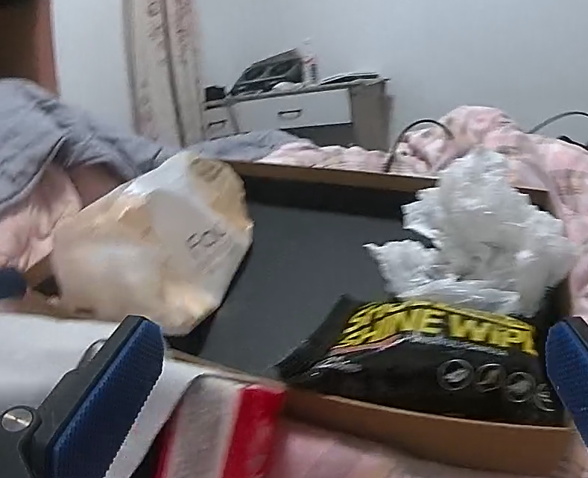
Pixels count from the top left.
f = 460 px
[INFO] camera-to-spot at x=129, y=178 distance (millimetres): 886
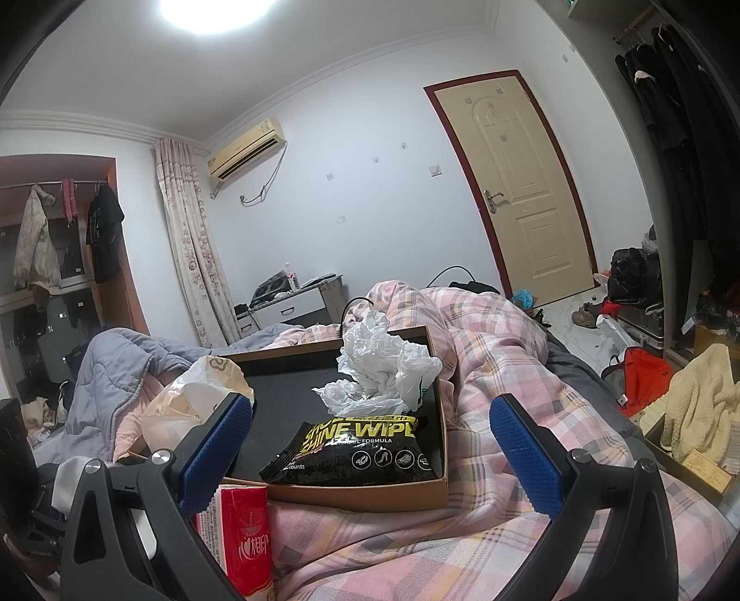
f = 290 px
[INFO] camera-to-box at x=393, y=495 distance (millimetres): 146
